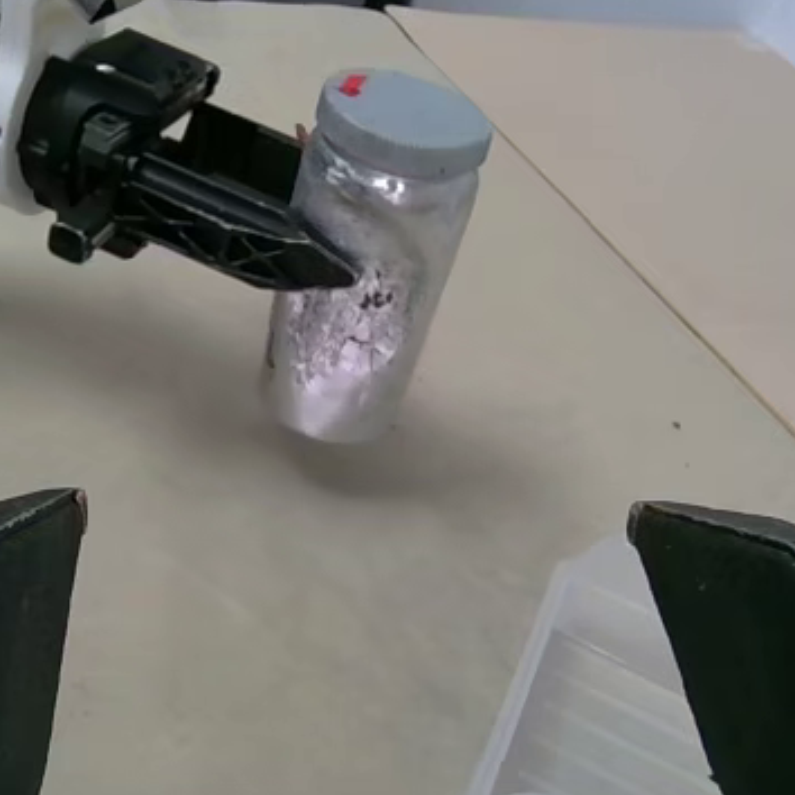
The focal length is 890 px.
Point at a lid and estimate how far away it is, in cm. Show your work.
Location: (396, 122)
Endpoints: (320, 97), (486, 152)
Apparent size = √((486 - 320)² + (152 - 97)²) = 175 px
Physical size ≈ 4.6 cm
Depth = focal length × physical size / apparent size = 890 × 4.6 / 175 = 23.4 cm
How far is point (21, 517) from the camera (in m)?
0.083
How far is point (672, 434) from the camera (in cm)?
37.1
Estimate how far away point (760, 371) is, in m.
0.421
